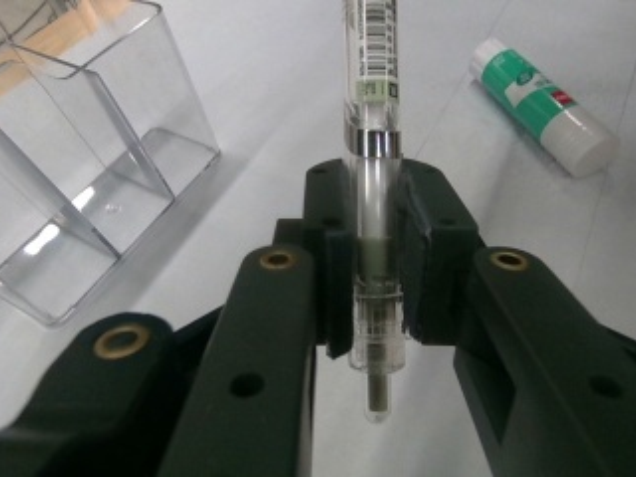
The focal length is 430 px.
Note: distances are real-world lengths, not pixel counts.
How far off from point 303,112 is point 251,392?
0.763 feet

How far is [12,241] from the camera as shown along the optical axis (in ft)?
0.560

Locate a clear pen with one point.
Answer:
[374, 90]

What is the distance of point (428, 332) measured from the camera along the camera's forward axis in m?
0.090

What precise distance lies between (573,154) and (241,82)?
0.683 ft

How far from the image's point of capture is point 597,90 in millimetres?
244

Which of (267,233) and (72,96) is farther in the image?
(267,233)

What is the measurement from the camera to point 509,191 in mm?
211

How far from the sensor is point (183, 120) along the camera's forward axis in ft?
0.728

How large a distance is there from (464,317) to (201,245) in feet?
0.531

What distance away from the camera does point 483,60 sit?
24.3 cm

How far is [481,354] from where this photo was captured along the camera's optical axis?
3.09 inches

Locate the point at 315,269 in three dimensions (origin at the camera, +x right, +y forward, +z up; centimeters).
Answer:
(0.0, 7.9, -0.6)

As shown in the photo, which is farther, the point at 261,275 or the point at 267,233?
the point at 267,233

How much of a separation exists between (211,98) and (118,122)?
110 mm

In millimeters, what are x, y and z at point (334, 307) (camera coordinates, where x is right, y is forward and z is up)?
(3, 84, -13)

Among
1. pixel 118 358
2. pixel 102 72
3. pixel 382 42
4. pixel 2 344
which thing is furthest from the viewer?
pixel 2 344

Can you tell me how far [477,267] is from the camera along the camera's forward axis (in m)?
0.076
